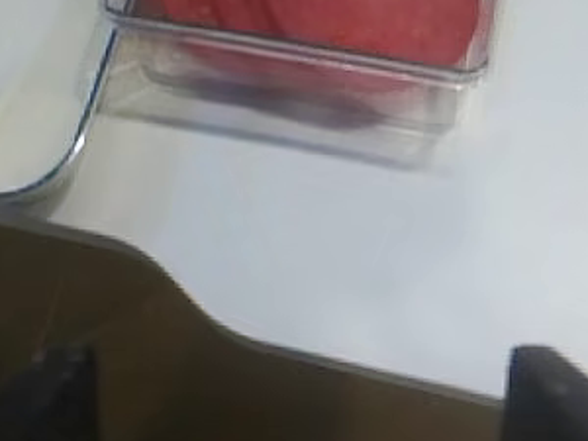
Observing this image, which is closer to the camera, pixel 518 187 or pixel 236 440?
pixel 518 187

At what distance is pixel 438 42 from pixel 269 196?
0.081 m

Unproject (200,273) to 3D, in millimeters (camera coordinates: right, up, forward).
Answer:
(-33, -19, 337)

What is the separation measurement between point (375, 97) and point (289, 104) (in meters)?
0.037

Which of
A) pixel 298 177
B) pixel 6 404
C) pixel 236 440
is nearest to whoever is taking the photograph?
pixel 6 404

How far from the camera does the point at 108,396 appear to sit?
1.093 metres

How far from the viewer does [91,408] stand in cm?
11.7

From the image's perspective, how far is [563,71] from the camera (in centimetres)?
35.6

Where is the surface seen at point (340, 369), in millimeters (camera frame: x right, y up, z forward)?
(16, -51, 329)

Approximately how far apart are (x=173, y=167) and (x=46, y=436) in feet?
0.838

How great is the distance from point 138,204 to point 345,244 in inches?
3.02

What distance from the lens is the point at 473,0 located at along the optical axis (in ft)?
1.138

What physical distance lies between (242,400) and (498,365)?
0.784 meters

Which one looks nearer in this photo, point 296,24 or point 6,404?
point 6,404

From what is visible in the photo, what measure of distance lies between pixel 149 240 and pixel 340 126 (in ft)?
0.266

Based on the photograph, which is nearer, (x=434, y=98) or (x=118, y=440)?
(x=434, y=98)

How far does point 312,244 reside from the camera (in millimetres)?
338

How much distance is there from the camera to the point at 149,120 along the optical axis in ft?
1.174

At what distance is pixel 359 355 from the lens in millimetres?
324

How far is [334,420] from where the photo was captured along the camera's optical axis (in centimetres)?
106.3

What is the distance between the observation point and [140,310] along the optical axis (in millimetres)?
1126

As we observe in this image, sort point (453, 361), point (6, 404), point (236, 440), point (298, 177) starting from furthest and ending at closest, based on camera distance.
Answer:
1. point (236, 440)
2. point (298, 177)
3. point (453, 361)
4. point (6, 404)

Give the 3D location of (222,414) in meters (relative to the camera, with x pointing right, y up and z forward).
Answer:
(-0.080, -0.218, 1.075)
